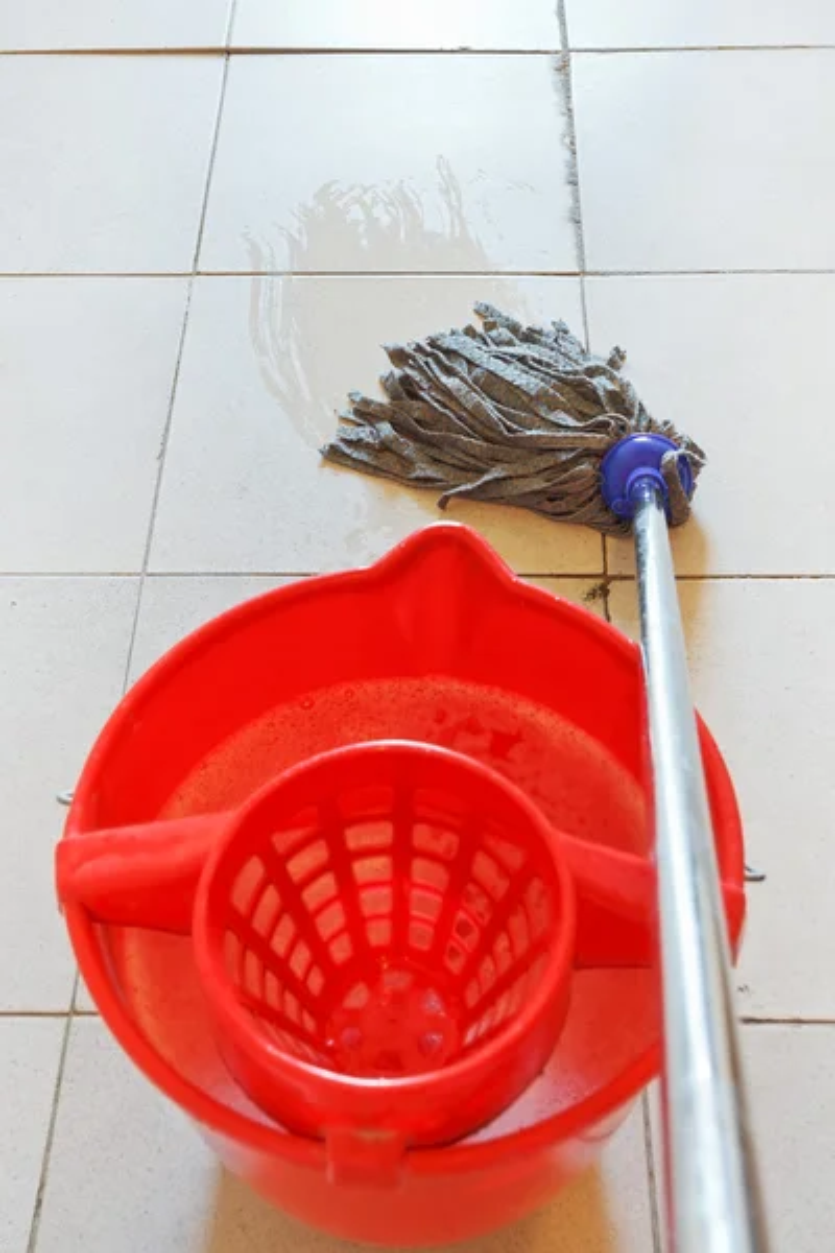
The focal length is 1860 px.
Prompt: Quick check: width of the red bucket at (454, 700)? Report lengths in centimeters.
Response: Approximately 29.7 cm.

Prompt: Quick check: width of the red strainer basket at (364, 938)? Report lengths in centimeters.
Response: Approximately 17.0 cm.

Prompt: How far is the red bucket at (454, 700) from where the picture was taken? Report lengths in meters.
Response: Approximately 0.885 m.

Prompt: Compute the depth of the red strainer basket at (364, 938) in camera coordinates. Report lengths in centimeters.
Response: Close to 84.7 cm.

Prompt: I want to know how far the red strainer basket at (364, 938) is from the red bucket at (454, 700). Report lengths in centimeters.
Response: ~12.1 cm

